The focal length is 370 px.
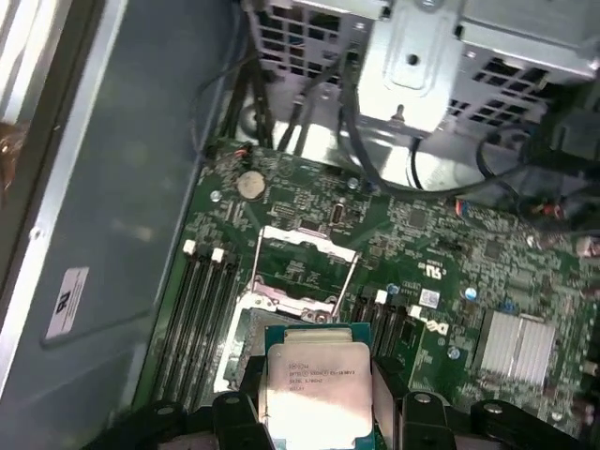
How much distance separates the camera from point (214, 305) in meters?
0.267

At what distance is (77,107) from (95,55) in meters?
0.019

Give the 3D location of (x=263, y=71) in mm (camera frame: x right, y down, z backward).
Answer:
(-26, -123, -290)

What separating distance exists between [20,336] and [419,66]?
210mm

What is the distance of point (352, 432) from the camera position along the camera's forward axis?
0.154 m

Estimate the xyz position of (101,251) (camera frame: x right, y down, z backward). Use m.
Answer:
(-0.094, 0.011, -0.178)

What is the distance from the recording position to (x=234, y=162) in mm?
275

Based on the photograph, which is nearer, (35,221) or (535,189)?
(35,221)

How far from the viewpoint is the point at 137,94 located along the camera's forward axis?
0.527ft

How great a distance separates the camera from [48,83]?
0.126 metres

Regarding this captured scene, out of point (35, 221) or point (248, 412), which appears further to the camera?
point (35, 221)

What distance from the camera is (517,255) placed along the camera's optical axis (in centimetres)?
26.6

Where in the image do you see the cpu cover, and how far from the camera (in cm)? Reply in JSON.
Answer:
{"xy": [302, 237], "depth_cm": 27.0}

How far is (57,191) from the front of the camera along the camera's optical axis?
0.124 meters

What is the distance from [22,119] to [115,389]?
0.744 feet

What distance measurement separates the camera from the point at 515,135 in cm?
28.2

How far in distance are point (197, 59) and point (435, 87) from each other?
0.138 meters

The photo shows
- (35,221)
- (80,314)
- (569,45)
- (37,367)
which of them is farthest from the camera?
(569,45)
